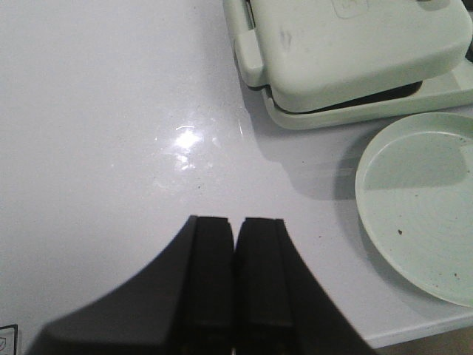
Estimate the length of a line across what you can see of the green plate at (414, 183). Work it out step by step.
Physical size ≈ 16.3 cm
Edges: (414, 115), (414, 283)
Size in pixels = 283 - 115 = 168 px
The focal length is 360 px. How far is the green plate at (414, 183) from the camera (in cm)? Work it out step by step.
Depth = focal length × physical size / size in pixels = 360 × 16.3 / 168 = 34.9 cm
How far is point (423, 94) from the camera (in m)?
0.339
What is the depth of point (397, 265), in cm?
32.3
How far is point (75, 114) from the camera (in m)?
0.415
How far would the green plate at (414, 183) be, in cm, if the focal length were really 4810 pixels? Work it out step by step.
Depth = focal length × physical size / size in pixels = 4810 × 16.3 / 168 = 466.7 cm
